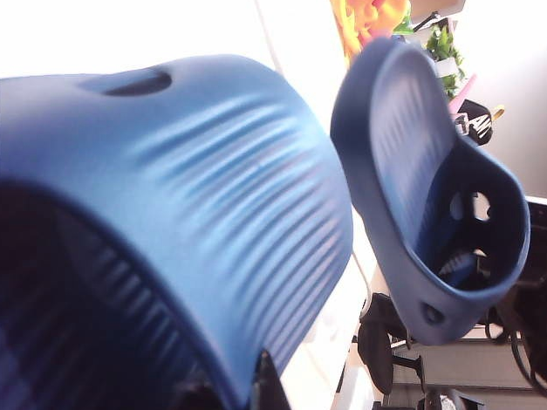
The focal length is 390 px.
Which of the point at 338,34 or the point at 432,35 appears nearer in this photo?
the point at 338,34

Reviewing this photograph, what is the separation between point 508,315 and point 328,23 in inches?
19.43

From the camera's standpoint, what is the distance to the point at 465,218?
0.288m

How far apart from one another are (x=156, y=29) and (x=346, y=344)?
41.4 centimetres

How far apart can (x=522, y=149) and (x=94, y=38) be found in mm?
4049

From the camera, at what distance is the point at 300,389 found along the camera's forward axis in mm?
341

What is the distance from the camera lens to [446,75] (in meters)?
1.314

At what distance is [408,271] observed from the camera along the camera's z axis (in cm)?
25.0

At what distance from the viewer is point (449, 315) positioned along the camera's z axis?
0.875ft

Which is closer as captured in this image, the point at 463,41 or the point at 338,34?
the point at 338,34

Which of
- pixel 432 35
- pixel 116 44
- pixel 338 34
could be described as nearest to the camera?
pixel 116 44

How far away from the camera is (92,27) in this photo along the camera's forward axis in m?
0.175

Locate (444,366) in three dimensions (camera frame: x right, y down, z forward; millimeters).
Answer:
(1507, 1427, 3478)

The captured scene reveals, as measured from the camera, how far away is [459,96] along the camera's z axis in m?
1.375

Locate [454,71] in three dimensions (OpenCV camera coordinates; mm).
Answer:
(600, -442, 1311)

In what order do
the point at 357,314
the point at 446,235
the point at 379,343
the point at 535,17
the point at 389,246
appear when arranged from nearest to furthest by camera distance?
the point at 389,246 < the point at 446,235 < the point at 357,314 < the point at 379,343 < the point at 535,17

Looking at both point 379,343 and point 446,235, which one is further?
point 379,343

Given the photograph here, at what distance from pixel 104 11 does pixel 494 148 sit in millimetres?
3997

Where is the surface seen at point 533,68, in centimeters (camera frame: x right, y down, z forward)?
(215.4, -113.2, 324.8)

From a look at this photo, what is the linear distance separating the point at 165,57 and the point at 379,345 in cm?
259.1

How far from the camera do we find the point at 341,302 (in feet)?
1.634

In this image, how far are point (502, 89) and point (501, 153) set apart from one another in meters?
0.571

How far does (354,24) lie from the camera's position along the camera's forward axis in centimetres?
72.5
